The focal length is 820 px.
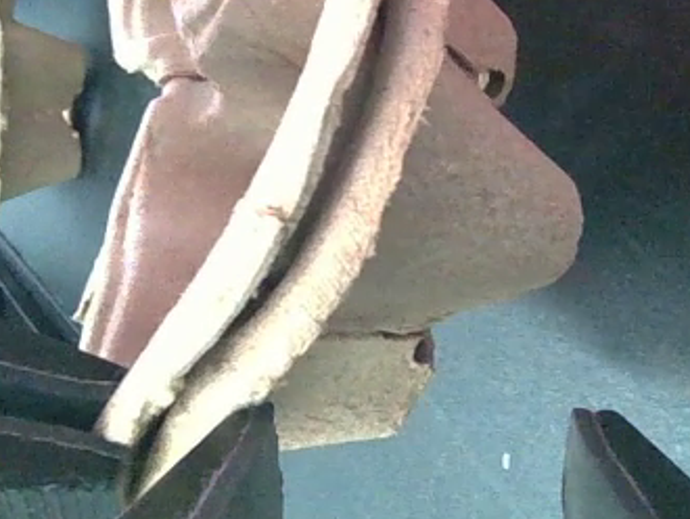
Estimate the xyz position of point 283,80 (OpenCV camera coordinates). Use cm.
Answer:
(-1.2, -3.6, 16.1)

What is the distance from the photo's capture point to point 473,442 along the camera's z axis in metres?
0.182

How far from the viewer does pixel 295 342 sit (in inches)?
3.37

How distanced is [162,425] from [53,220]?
13.13 inches

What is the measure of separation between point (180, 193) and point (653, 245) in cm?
9.2

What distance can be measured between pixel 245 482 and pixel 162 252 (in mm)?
83

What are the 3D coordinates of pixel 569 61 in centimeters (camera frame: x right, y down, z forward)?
(4.6, -4.0, 16.2)

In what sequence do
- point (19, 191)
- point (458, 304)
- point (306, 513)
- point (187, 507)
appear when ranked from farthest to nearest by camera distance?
1. point (19, 191)
2. point (306, 513)
3. point (458, 304)
4. point (187, 507)

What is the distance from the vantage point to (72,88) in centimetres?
36.7

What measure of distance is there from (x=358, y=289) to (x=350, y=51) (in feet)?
0.122

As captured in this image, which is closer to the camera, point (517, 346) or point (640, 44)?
point (640, 44)

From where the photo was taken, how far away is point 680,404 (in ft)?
0.466

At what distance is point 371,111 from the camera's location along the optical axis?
0.082 m

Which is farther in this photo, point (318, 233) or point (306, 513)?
point (306, 513)

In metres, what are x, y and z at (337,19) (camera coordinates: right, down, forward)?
(-0.001, -0.024, 0.080)

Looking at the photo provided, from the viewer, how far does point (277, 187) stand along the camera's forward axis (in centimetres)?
8.0

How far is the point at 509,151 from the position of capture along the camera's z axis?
0.351 feet

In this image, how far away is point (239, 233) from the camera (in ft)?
0.268

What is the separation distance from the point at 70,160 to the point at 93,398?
11.52 inches

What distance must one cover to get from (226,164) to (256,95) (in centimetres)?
1.6

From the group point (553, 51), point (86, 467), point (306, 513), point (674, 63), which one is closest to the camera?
point (86, 467)

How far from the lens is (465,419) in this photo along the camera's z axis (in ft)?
0.604

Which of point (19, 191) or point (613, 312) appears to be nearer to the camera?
point (613, 312)
